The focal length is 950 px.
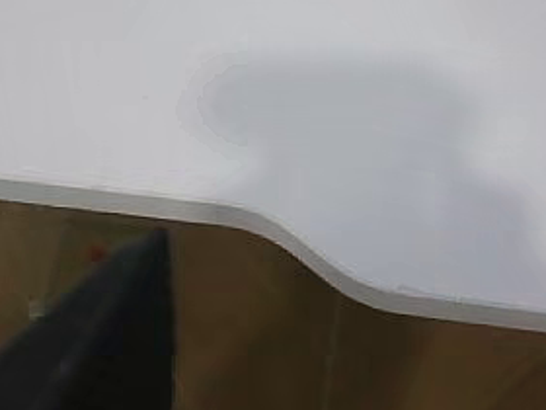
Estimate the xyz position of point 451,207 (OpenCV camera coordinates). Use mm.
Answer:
(65, 1, 347)

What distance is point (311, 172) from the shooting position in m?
0.355

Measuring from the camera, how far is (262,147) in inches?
14.19

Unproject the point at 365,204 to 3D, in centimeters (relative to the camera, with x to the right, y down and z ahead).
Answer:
(3.4, 0.0, 34.9)

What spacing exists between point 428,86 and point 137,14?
4.76 inches

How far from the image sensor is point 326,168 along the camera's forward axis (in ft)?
1.166

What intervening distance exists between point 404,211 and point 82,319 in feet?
0.839

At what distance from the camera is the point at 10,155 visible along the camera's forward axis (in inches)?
14.24

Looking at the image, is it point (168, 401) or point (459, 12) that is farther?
point (459, 12)

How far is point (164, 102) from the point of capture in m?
0.370

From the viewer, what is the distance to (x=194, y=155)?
0.360 meters

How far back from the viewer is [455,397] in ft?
3.865

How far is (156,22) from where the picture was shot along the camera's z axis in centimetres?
38.7

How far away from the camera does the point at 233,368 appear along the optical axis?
120.6cm

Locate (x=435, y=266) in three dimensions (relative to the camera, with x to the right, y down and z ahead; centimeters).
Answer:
(5.7, 2.2, 33.7)

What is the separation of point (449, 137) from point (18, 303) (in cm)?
95.4

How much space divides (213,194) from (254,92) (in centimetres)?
4.6

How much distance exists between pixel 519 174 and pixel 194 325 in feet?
2.987

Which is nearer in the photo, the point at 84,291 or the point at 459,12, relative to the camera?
the point at 84,291

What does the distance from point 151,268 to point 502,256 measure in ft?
0.809
